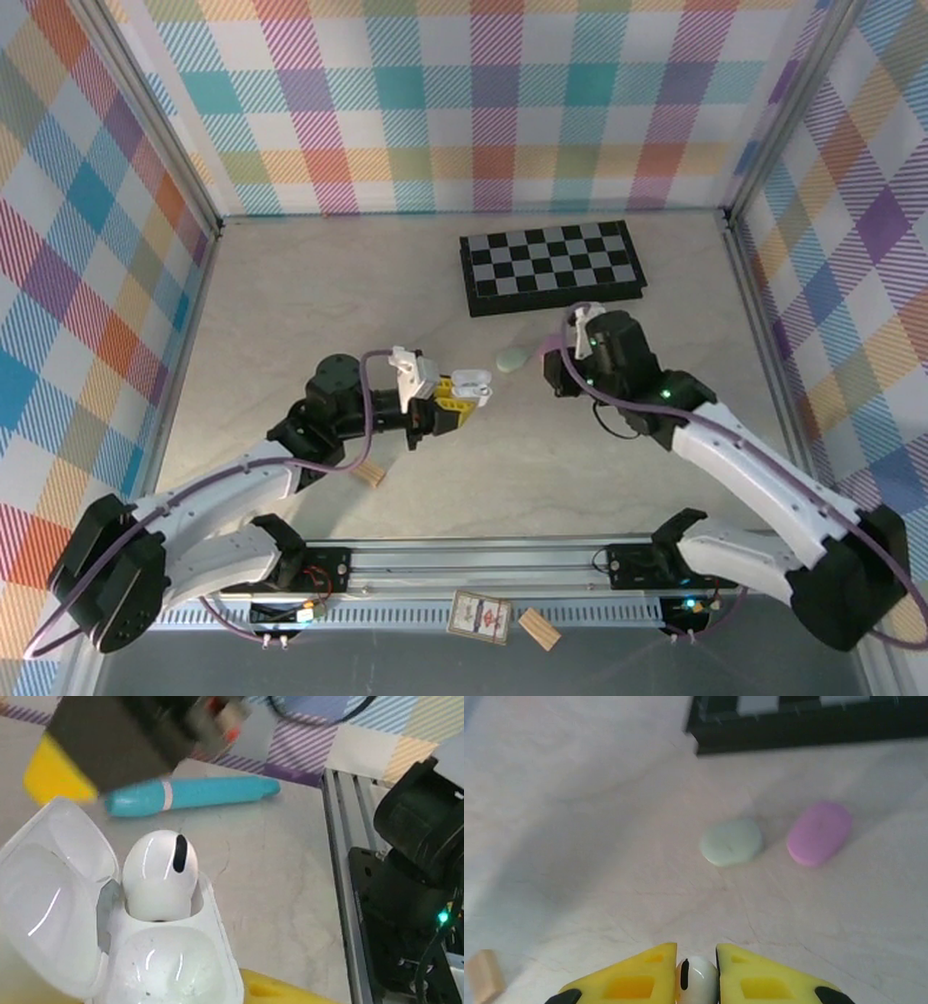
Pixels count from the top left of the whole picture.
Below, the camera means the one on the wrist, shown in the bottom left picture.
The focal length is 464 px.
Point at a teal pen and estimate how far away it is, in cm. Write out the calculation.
Location: (191, 792)
Edges: (189, 778), (193, 806)
Size in the image = sqrt((193 - 189)**2 + (806 - 778)**2) = 28 px
Actual size ~ 3.3 cm
Distance from the camera = focal length * actual size / size in the image = 464 * 3.3 / 28 = 54.7 cm
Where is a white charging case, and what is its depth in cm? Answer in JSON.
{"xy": [148, 997], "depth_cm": 5.7}
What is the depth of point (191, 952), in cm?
6.3
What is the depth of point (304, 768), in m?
0.72
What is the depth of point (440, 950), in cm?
41.0
